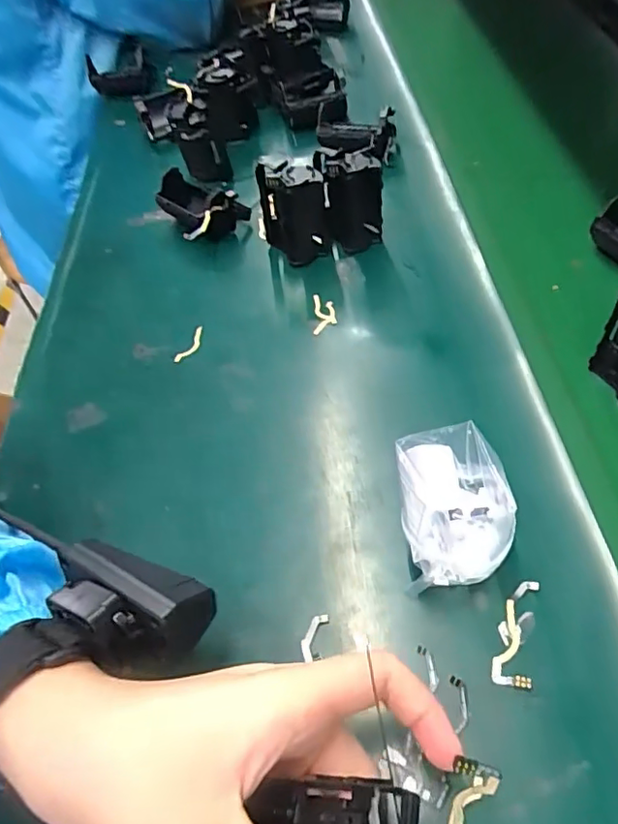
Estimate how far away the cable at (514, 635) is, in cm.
27.8
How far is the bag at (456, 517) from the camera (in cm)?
29.1
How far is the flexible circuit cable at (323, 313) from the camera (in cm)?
42.8
